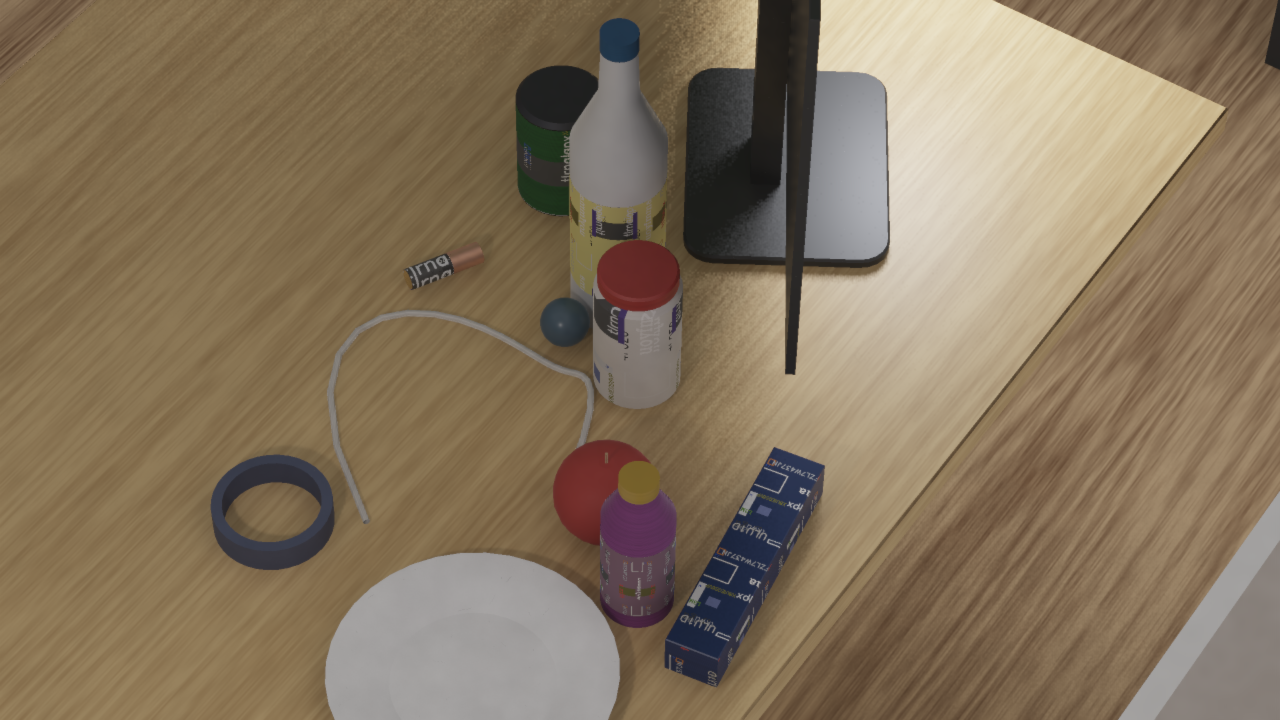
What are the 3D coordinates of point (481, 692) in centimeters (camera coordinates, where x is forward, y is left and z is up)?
(248.5, 11.7, -24.5)

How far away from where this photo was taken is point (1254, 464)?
3.61m

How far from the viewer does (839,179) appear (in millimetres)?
2813

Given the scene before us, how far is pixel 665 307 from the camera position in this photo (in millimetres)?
2580

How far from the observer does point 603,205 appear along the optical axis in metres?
2.60

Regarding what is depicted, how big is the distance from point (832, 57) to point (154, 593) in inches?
30.90

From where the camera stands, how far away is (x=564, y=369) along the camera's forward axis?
105.64 inches

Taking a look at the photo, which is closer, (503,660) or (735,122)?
(503,660)

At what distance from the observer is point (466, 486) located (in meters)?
2.61

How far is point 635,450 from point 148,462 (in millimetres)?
385

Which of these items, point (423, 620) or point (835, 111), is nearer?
point (423, 620)

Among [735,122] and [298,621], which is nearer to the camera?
[298,621]

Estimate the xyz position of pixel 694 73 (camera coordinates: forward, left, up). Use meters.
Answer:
(2.906, -0.047, 0.247)

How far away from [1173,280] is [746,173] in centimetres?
108.7

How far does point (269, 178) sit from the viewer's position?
282.1 cm

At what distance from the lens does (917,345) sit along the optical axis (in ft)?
8.89

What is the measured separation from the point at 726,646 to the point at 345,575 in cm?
30.1
